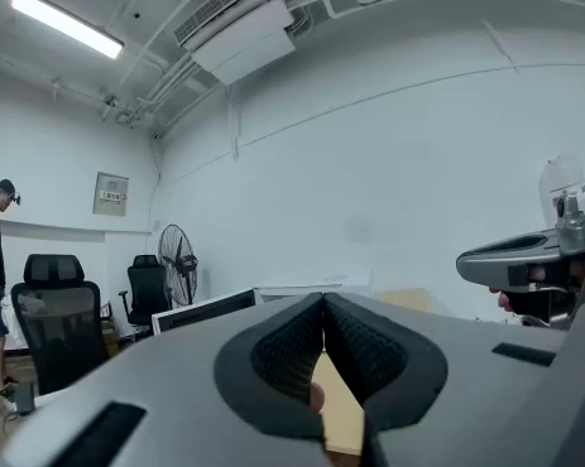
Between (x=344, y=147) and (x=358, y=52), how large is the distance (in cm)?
99.1

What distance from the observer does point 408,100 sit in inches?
39.89

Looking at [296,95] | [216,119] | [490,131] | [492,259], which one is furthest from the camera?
[216,119]

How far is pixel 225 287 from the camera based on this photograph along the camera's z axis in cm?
182.7

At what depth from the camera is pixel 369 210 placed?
47.01 inches

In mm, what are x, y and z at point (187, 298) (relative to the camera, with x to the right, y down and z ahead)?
(-1000, 637, 1742)

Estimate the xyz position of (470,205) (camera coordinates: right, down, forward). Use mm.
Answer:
(1096, -137, 876)

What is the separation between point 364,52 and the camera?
3.741 feet

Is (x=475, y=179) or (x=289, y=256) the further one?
(x=289, y=256)

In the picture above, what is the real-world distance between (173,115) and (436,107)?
3302 millimetres

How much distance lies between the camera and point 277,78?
1579mm

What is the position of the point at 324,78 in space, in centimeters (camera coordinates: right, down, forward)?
(24.8, -136.5, 133.3)

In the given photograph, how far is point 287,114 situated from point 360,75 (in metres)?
0.733

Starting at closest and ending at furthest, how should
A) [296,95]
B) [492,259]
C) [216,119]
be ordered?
[492,259] < [296,95] < [216,119]

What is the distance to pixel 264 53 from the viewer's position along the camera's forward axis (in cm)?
129.3

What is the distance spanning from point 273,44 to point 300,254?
183.9 centimetres

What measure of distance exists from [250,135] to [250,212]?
0.765 meters

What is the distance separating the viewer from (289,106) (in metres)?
1.495

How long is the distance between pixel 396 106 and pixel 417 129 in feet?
0.811

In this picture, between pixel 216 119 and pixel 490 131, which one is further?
pixel 216 119

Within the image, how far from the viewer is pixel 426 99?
3.113 ft

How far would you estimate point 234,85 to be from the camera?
6.179 feet
